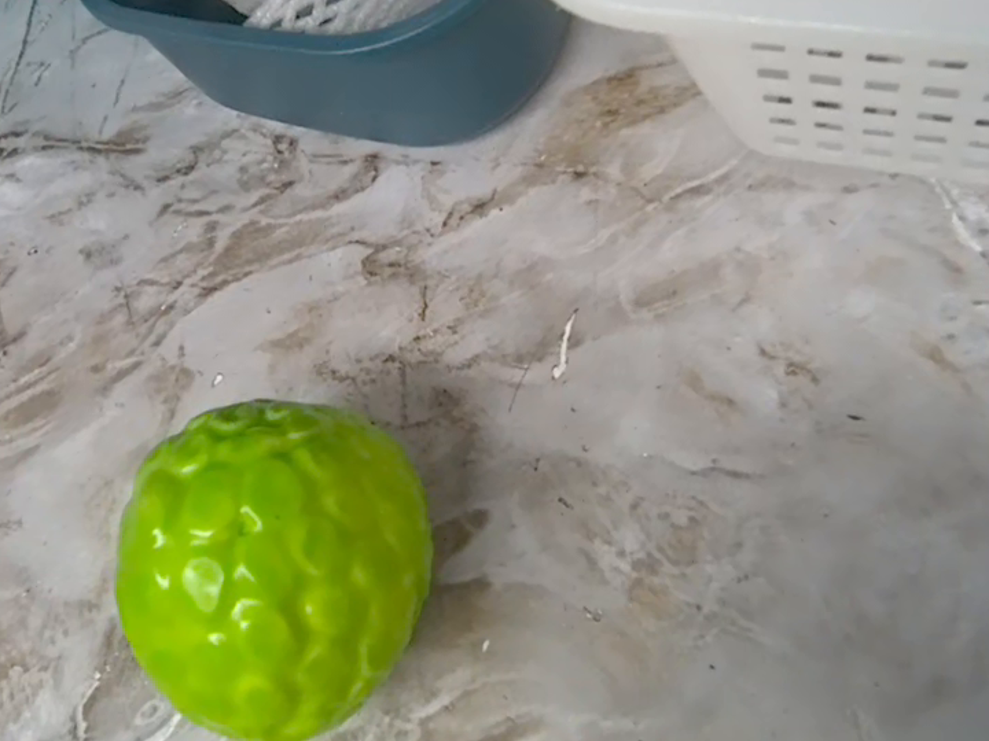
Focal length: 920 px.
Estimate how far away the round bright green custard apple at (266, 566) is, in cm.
20.2
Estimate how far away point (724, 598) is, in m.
0.216
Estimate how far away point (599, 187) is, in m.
0.269
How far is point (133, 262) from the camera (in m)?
0.323
